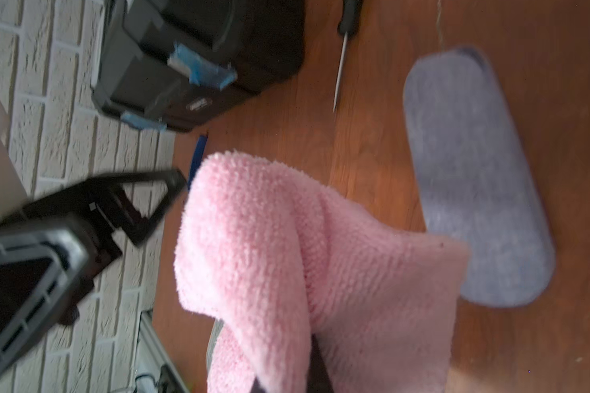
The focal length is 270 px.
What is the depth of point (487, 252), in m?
0.16
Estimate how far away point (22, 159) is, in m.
0.56
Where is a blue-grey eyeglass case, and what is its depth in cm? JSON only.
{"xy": [475, 177], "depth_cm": 16.6}
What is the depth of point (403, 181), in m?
0.24
